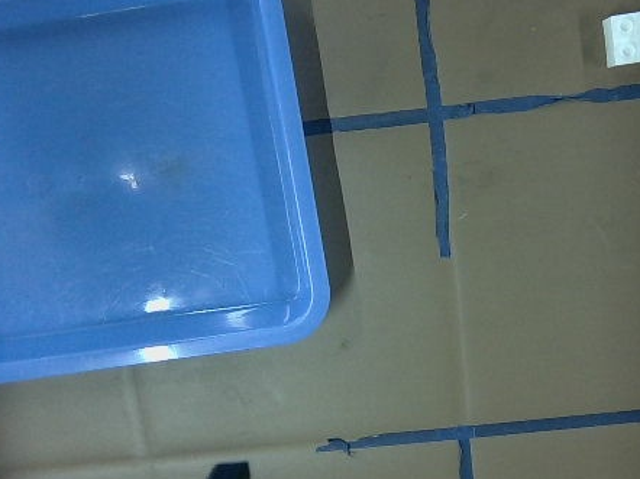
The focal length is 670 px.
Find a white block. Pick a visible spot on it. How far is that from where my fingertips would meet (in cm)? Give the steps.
Where the fingertips would meet: at (452, 473), depth ≈ 16.0 cm
White block: at (633, 35), depth ≈ 43.3 cm
Forward = object depth - fingertip depth = 43.3 - 16.0 = 27.3 cm
Right of the fingertips ≈ 13.6 cm
Down from the fingertips ≈ -18.4 cm
Straight-line distance = sqrt(forward^2 + right^2 + down^2) = sqrt(27.3^2 + 13.6^2 + (-18.4)^2) = 35.6 cm
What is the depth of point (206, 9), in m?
0.45
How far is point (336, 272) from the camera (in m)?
0.49
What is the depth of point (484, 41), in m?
0.46
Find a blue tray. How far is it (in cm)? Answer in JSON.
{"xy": [128, 209], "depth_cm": 47.9}
